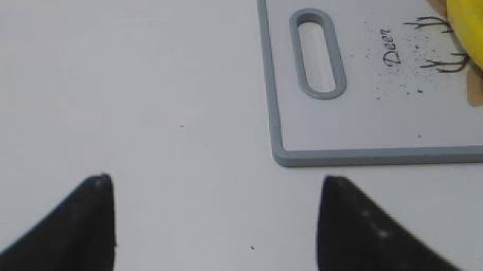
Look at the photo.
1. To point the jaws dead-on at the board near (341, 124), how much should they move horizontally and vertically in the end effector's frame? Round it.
You'd move 4 inches to the right and 4 inches down.
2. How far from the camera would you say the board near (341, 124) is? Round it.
Roughly 16 inches from the viewpoint.
